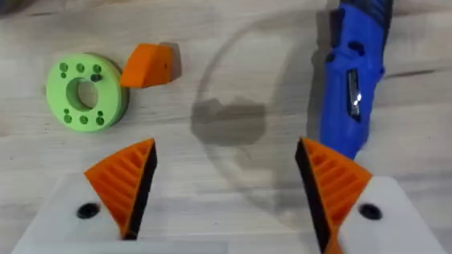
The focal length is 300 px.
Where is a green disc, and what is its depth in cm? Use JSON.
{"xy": [83, 67], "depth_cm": 32.9}
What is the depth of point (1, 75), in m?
0.355
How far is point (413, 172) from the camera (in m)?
0.327
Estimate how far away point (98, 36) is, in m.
0.333
